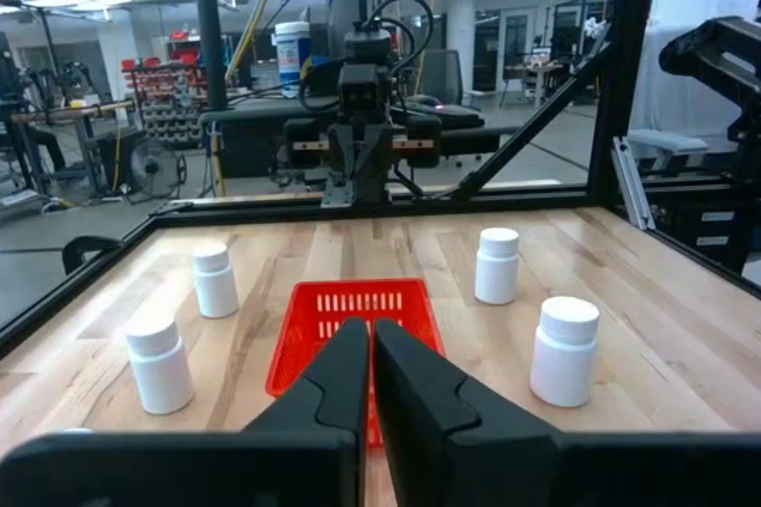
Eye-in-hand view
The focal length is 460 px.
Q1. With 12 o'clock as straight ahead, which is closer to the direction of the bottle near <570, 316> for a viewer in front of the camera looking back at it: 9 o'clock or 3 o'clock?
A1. 9 o'clock

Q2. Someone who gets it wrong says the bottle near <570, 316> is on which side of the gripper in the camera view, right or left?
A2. left

